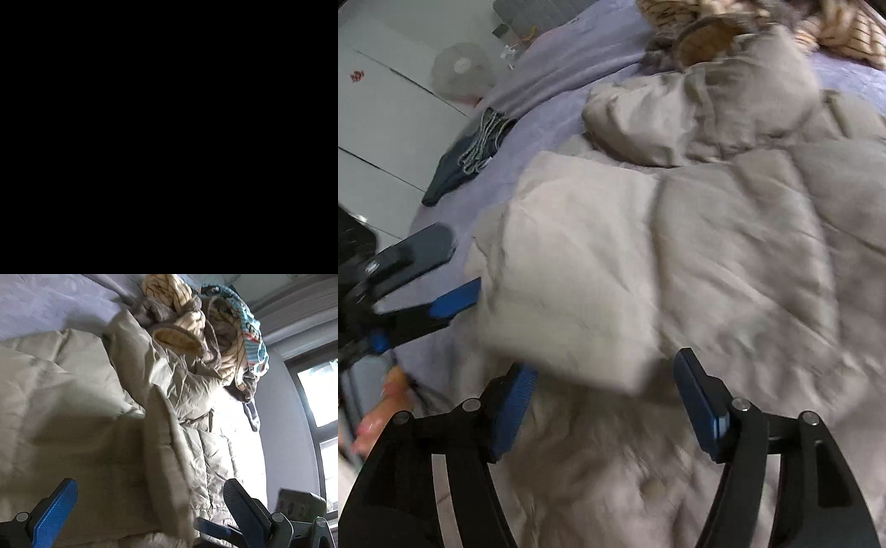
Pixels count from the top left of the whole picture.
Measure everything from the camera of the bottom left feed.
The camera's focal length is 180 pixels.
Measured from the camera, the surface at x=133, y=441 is 18.1 cm away.
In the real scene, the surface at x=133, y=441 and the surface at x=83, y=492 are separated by 7.4 cm, point to point.
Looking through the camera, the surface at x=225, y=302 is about 52.2 cm away.
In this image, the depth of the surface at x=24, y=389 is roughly 11.7 cm.
